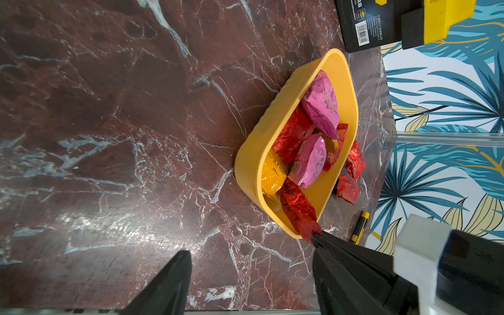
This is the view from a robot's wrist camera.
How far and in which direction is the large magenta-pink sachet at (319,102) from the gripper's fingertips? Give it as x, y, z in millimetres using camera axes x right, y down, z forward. (75, -107, 98)
